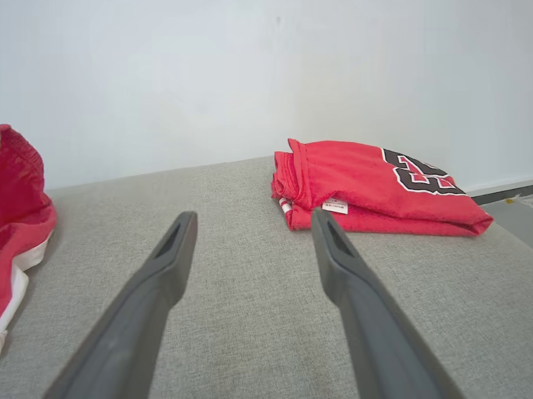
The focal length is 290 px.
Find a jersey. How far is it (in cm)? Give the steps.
Position in the image: (375, 189)
Endpoints: (271, 183), (462, 190)
Size in pixels = sqrt((462 - 271)^2 + (190 - 183)^2) = 191 px
Real size ≈ 20.6 cm
Depth = focal length * real size / size in pixels = 290 * 20.6 / 191 = 31.3 cm
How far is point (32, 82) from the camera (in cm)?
49.1
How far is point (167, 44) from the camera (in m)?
0.509
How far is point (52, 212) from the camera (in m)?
0.297
